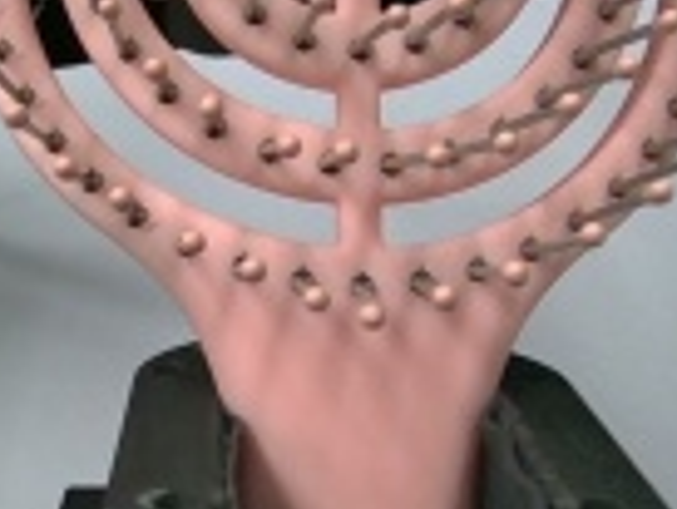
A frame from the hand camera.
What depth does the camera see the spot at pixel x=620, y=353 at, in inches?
Approx. 12.5 inches.

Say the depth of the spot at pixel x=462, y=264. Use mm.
Approx. 77 millimetres.

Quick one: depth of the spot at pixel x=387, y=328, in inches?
Approx. 3.0 inches.

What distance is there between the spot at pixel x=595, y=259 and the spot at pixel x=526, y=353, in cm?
Approx. 5.2 centimetres.

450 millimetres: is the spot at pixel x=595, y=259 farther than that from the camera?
Nope.

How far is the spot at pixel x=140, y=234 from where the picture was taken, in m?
Approx. 0.077 metres.

